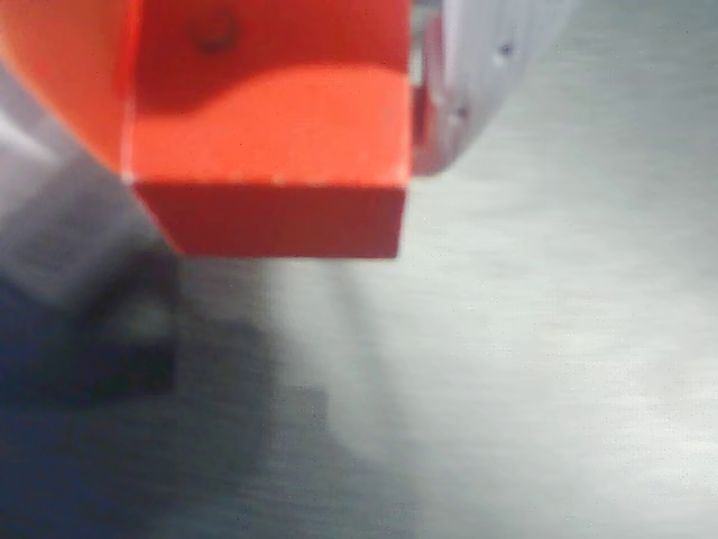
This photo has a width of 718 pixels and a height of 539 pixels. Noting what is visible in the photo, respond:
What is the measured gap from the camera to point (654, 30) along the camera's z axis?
0.12 meters

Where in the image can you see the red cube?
(268, 146)

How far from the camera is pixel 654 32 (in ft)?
0.38
